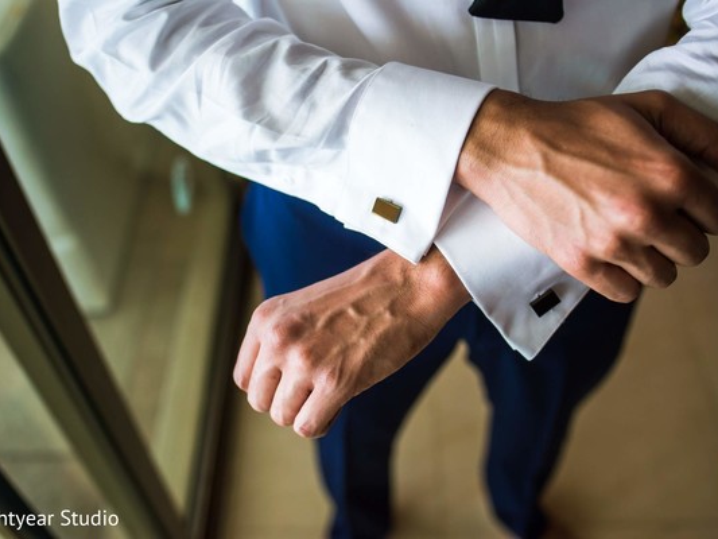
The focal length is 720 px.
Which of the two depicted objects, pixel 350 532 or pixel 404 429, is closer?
pixel 350 532

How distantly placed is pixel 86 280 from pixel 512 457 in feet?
2.43

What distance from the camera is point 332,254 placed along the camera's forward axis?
72 cm

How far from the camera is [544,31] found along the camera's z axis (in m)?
0.57

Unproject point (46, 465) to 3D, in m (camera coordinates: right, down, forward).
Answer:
(-0.38, 0.24, 0.89)

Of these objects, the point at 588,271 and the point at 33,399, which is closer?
the point at 588,271

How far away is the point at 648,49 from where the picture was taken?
62 centimetres

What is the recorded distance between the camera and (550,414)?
0.88m

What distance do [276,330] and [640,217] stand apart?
0.25 m

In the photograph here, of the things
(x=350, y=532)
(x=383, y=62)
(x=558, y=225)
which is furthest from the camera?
(x=350, y=532)

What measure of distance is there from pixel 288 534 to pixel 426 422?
31cm

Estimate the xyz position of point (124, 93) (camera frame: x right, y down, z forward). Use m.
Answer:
(-0.18, -0.13, 0.54)

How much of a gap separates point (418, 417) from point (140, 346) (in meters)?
0.52

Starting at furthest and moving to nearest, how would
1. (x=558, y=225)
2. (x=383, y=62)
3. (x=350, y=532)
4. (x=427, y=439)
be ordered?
(x=427, y=439) → (x=350, y=532) → (x=383, y=62) → (x=558, y=225)

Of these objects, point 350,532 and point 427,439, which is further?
point 427,439

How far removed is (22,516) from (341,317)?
0.45 metres

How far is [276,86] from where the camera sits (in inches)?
20.0

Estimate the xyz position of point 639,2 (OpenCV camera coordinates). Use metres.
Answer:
(0.22, -0.21, 0.57)

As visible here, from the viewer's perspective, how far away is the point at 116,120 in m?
1.28

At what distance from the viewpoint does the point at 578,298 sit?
0.56m

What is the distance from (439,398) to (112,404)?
66 centimetres

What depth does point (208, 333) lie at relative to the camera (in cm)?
137

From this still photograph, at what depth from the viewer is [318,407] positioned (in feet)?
1.66
